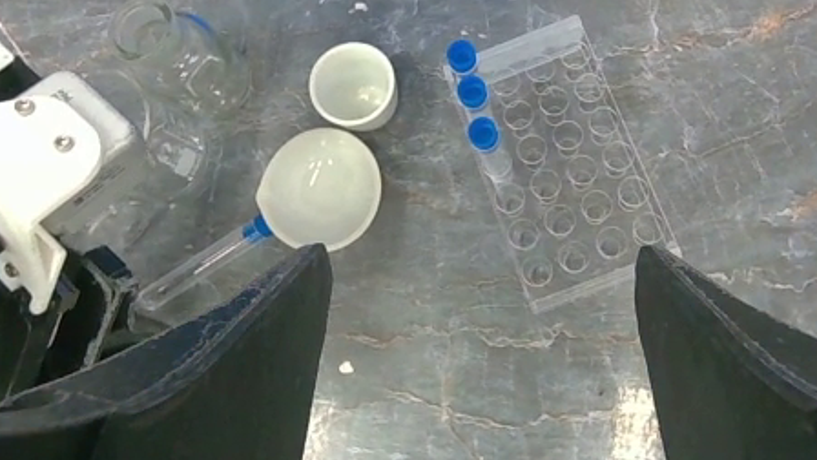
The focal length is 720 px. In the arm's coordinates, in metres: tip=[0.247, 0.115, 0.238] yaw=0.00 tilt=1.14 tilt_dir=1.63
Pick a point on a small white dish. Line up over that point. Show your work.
Small white dish: pixel (354, 79)
Spot straight below the gripper: (539, 320)
Offset right in the picture: about -0.096 m
Offset up in the picture: about 0.128 m
Picture right, in the arm's axes = (cos(yaw), sin(yaw)) = (cos(0.00), sin(0.00)) = (1.000, 0.000)
Picture up, in the arm's axes = (-sin(yaw), cos(yaw)) = (0.000, 1.000)
Move = offset right * picture right + offset up * picture up = -0.096 * (1.000, 0.000) + 0.128 * (0.000, 1.000) = (-0.096, 0.128) m
Target = tip + move = (0.247, 0.115) + (-0.096, 0.128) = (0.151, 0.243) m
Length of the move = sqrt((-0.096)^2 + 0.128^2) = 0.160 m
Lined up already (within 0.02 m)? 0.160 >= 0.02, so no
